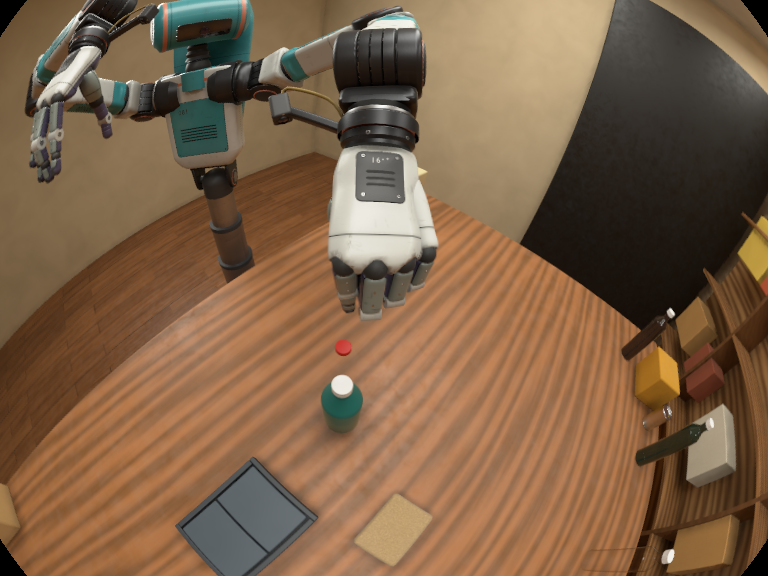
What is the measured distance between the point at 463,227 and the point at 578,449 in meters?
0.937

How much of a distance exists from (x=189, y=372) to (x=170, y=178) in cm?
254.5

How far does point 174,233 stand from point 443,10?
3152mm

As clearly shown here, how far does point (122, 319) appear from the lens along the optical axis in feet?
4.439

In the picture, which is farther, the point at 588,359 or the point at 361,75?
the point at 588,359

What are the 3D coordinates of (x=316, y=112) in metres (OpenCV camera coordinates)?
(-0.879, -2.284, 3.028)

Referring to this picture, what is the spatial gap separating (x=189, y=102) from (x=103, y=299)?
2072 millimetres

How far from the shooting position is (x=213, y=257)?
1880 mm

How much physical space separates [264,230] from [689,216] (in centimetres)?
335.7

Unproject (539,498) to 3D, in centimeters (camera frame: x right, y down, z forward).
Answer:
(36.9, 49.9, 44.7)

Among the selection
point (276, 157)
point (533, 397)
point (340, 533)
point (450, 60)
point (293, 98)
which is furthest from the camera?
point (276, 157)

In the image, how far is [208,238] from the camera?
2.016 metres

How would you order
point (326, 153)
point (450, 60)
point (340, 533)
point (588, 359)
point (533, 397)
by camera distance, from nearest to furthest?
point (340, 533) < point (533, 397) < point (588, 359) < point (450, 60) < point (326, 153)

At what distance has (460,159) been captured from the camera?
236.3cm

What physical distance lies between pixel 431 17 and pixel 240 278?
2.670m

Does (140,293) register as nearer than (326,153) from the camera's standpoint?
Yes

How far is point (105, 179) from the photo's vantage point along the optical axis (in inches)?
55.24

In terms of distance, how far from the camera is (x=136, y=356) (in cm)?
52.8

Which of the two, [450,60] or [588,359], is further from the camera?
[450,60]

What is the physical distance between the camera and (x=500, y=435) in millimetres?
560

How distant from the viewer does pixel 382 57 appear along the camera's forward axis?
15.8 centimetres

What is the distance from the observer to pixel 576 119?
1502 mm

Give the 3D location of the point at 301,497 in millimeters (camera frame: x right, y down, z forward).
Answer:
(-164, 415, 421)
